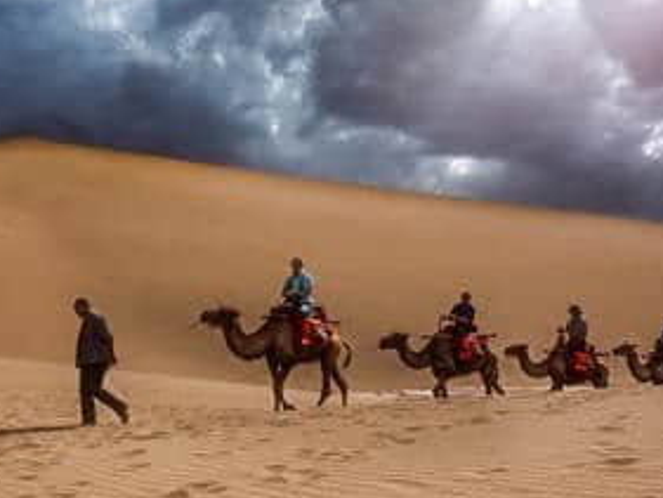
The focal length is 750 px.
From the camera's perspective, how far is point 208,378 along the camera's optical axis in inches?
994

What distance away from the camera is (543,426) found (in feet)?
26.9

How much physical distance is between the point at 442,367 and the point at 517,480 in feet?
36.7

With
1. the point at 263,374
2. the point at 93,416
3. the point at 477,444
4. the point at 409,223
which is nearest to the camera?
the point at 477,444

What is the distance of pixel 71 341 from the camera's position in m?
28.7

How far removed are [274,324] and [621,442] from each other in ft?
25.9

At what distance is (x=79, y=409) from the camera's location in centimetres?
1383

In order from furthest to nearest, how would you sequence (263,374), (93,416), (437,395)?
(263,374) > (437,395) > (93,416)

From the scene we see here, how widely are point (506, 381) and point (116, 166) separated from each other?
40.0 m

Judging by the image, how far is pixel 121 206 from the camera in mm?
45474

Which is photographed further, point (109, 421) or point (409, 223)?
point (409, 223)

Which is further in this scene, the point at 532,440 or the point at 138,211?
the point at 138,211

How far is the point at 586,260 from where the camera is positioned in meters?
43.1

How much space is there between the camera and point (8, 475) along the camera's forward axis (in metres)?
6.87

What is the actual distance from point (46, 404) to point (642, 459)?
11.6 metres

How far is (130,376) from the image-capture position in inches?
846

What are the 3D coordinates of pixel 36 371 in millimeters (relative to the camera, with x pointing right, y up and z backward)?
(-8187, -3404, -20151)

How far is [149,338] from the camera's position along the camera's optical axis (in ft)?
94.8

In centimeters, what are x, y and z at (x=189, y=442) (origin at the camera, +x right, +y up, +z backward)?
(-169, -229, -876)

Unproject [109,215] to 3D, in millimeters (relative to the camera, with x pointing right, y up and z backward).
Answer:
(-13064, 1921, -43085)

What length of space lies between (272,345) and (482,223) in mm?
39256

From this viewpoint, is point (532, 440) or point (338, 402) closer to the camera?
point (532, 440)

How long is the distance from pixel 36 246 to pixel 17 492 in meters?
33.6
